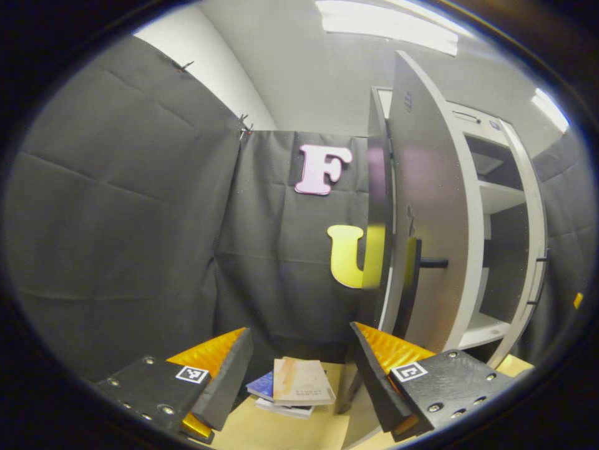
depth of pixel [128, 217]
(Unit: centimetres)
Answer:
44.6 cm, roughly.
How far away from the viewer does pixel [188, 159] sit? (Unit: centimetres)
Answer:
It's 69.0 cm away.
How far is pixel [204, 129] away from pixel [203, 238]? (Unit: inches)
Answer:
Best guess: 22.7 in.
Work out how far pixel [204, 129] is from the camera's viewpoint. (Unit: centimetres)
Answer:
About 75.6 cm.
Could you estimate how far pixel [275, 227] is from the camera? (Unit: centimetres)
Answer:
85.9 cm from the camera.
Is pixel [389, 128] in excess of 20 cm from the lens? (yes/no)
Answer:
Yes
